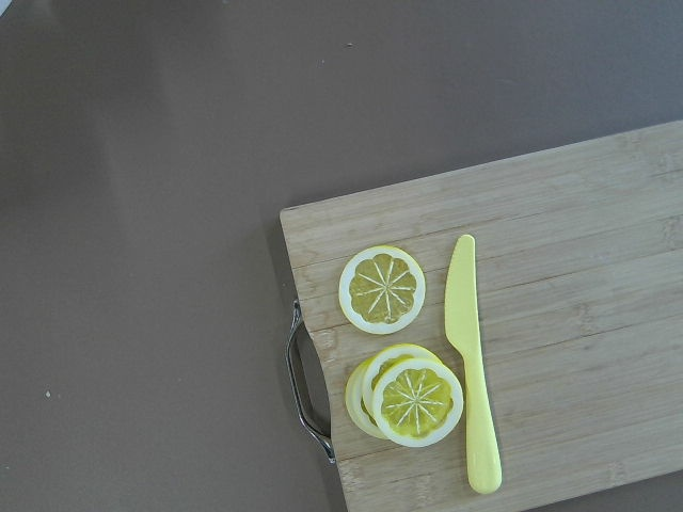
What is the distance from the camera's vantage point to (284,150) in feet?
1.123

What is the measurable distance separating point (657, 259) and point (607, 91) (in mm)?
123

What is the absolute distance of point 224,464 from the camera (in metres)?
0.340

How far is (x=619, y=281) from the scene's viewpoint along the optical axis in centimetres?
33.7

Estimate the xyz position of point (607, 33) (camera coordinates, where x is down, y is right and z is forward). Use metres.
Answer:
(-0.160, 0.188, 0.350)

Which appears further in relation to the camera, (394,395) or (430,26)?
(430,26)

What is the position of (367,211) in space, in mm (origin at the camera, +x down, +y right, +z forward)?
(-31, 17, 331)

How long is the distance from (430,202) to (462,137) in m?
0.055

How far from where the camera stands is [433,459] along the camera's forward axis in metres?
0.334

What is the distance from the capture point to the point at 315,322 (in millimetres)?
329

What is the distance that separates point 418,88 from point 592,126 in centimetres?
12.6

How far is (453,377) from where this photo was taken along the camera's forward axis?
317mm

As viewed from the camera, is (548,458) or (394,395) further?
(548,458)

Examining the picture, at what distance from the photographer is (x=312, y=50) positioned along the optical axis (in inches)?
13.51

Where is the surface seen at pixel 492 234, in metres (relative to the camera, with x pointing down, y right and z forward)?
(-0.017, 0.101, 0.334)

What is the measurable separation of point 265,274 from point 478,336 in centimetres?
14.9

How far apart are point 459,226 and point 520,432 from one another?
146 mm

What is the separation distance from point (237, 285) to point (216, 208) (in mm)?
55

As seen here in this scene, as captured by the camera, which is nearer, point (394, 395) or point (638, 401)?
point (394, 395)

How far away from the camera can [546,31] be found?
1.145 ft

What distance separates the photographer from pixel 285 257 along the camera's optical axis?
1.121 ft
